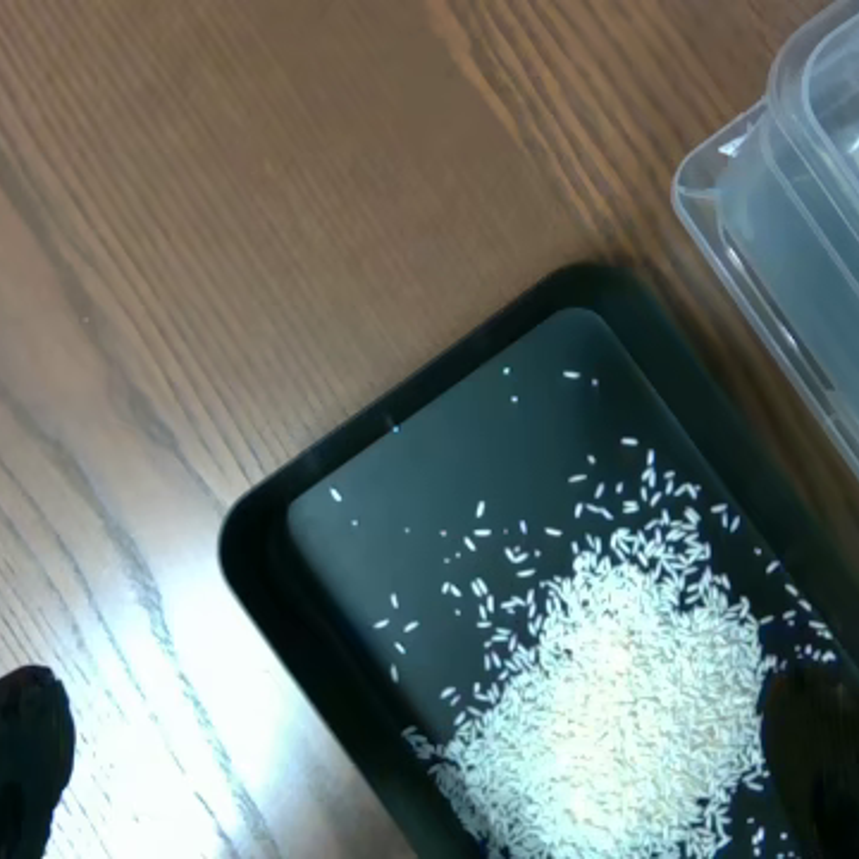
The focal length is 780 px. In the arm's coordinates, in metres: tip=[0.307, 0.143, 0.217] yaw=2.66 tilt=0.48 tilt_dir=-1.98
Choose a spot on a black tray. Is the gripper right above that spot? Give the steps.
Black tray: pixel (332, 545)
Where the gripper would land: (424, 527)
Offset right in the picture ≈ -0.039 m
Offset up in the picture ≈ -0.008 m
Picture right, in the arm's axes = (cos(yaw), sin(yaw)) = (cos(2.66), sin(2.66)) = (-0.886, 0.463)
Picture up, in the arm's axes = (-sin(yaw), cos(yaw)) = (-0.463, -0.886)
Move = offset right · picture right + offset up · picture up = -0.039 · (-0.886, 0.463) + (-0.008) · (-0.463, -0.886) = (0.038, -0.011) m
New position = tip + move = (0.307, 0.143) + (0.038, -0.011) = (0.345, 0.132) m
Length of the move = √(0.038² + (-0.011)²) = 0.040 m
Lined up (within 0.02 m)? 0.040 ≥ 0.02, so no
